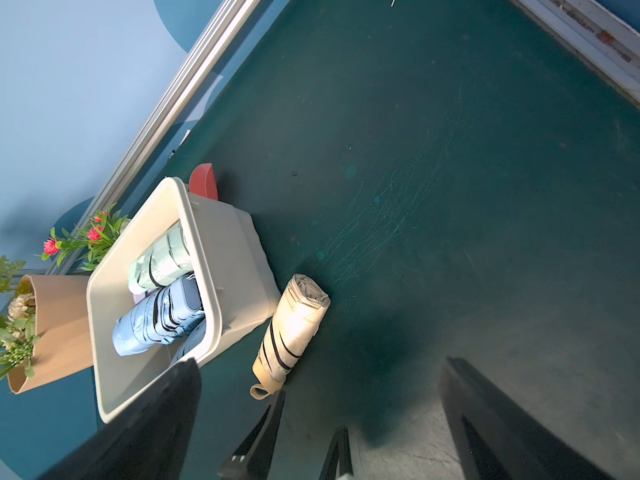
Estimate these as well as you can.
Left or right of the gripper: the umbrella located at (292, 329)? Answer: Left.
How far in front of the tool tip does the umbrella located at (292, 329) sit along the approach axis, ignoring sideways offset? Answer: 7.9 inches.
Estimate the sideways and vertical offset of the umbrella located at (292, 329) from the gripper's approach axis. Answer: Left by 1.2 inches; down by 7.0 inches.
